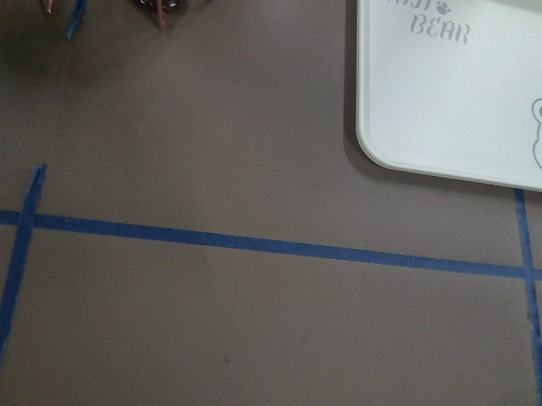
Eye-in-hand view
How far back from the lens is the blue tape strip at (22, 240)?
10.5 in.
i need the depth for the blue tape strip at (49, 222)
10.8 in.
